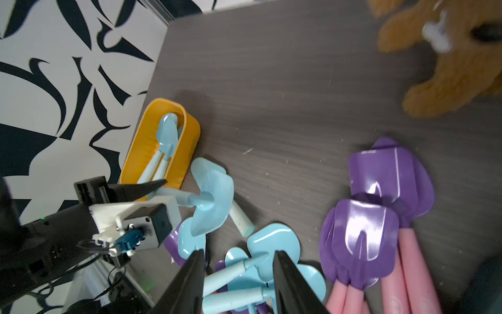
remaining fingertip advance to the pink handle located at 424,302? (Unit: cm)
5 centimeters
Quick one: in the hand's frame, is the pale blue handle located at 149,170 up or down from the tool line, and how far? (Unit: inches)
6 inches down
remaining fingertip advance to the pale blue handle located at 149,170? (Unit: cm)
34 centimeters
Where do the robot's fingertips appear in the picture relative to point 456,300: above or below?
Above
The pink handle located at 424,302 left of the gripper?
Nope
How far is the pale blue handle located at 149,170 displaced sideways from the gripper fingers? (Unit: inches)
10 inches to the left
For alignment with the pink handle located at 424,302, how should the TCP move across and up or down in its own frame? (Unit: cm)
20 centimeters to the right, 13 centimeters down
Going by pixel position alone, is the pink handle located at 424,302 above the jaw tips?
Nope
